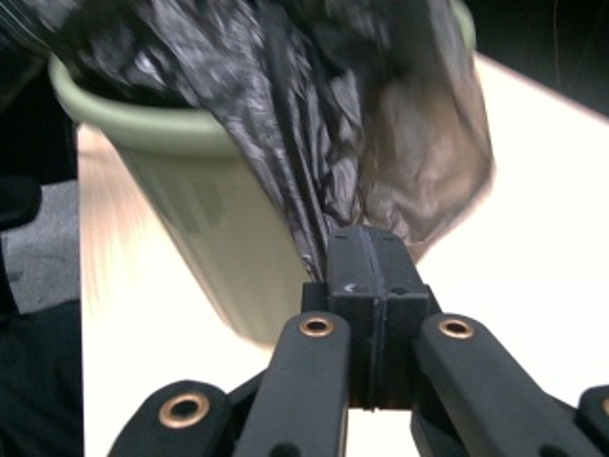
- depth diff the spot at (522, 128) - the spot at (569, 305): 17.5 centimetres.
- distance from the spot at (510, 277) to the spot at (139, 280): 31.2 centimetres.
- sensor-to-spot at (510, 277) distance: 33.1 centimetres.
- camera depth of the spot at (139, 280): 36.1 centimetres.
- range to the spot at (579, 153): 44.0 centimetres.
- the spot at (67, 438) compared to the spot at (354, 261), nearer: The spot at (354, 261).
